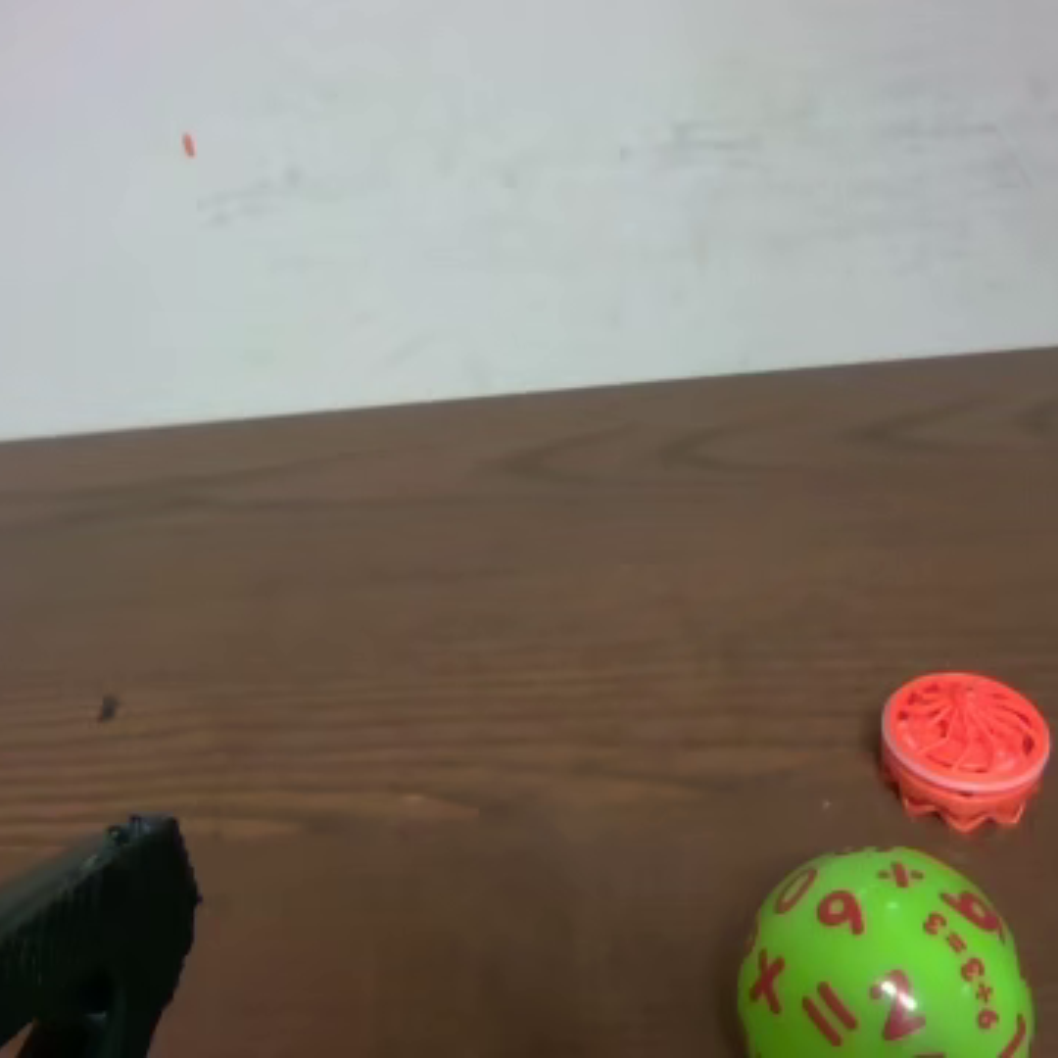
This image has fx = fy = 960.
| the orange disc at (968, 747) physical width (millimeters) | 50 |
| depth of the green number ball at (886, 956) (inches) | 7.8 |
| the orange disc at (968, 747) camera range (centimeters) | 29.9 |
